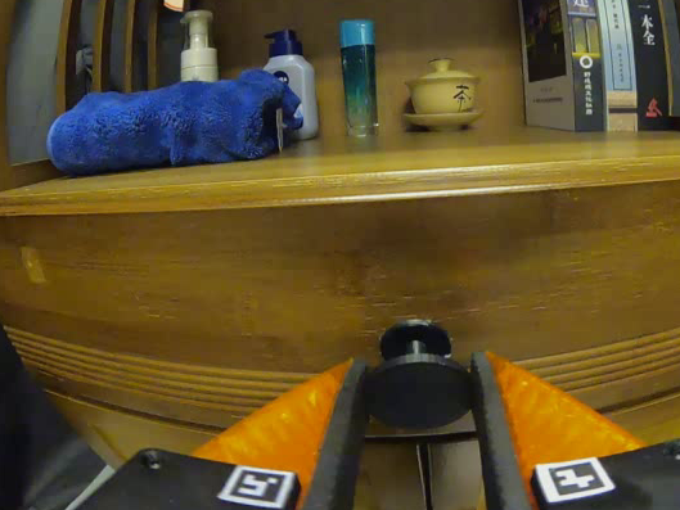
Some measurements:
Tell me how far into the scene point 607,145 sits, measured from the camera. Maybe 0.186 m.
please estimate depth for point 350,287 About 0.158 m from the camera.
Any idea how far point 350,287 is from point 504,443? Somewhere around 0.088 m.
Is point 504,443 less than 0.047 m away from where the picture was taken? No.
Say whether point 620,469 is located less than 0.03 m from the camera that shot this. No.
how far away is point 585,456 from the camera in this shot Point 585,456 sits about 0.073 m away.
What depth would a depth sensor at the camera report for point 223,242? The camera is 0.158 m from point 223,242.
